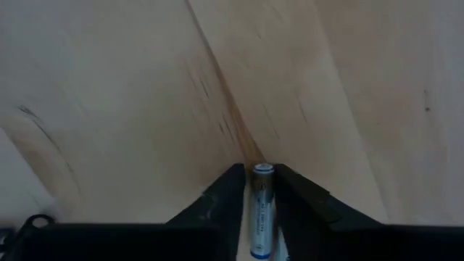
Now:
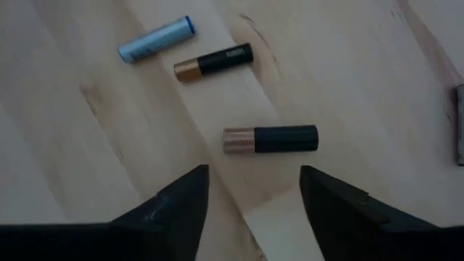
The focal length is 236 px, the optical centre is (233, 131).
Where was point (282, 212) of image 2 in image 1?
out of view
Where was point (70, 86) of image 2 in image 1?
out of view
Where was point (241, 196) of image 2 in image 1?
out of view
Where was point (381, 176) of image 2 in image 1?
out of view
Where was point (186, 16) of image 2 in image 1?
out of view
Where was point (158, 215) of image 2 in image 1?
on the gripper
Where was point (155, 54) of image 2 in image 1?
out of view
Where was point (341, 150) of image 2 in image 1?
out of view
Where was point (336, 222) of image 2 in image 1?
on the gripper
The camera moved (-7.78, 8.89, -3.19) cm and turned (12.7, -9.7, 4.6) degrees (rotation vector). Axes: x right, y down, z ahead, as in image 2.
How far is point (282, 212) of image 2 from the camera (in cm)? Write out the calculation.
Same point in image 1: out of view, so can't triangulate
Depth by eye ~ 12.8 cm
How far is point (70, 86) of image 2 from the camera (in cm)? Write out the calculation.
Same point in image 1: out of view, so can't triangulate
Depth by eye ~ 13.9 cm
